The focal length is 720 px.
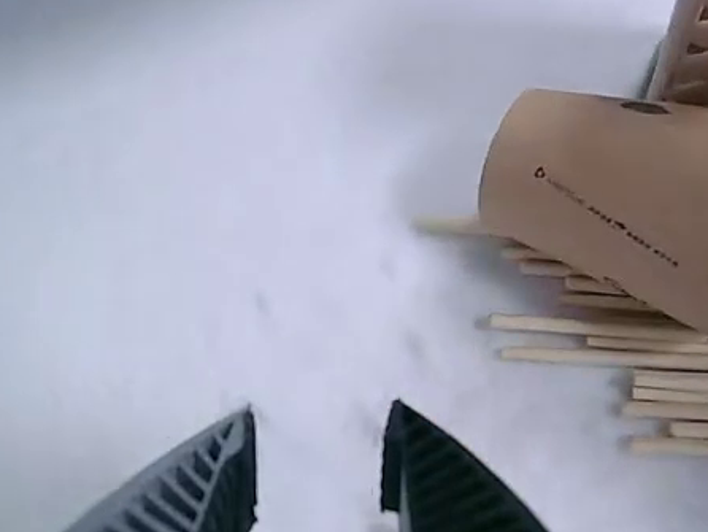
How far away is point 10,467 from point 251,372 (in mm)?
100

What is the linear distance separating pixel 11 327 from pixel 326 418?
0.134 meters

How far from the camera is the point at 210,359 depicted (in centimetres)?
26.7

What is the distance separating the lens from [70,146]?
0.305m

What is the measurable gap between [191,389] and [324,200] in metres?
0.089

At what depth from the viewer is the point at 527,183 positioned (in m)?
0.224

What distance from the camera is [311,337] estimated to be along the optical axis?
0.870 feet

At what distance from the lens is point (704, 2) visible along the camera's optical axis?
209mm

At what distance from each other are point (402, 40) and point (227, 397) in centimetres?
16.1

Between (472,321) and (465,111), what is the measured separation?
84mm

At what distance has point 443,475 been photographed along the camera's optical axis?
11.8 cm

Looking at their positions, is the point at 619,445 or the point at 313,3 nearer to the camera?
the point at 619,445

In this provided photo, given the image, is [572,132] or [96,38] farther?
[96,38]

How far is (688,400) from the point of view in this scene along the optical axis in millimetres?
247

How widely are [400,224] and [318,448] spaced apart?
3.48 inches

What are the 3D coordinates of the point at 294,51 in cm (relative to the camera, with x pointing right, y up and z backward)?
(-2.5, 9.1, -30.7)

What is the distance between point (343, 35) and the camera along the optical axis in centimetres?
30.6

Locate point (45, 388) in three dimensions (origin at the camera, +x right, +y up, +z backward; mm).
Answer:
(-120, -48, -270)

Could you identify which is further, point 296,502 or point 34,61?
point 34,61

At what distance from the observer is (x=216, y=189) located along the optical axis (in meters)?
0.289

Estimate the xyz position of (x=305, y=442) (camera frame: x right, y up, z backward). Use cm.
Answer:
(-1.7, -6.2, -25.3)
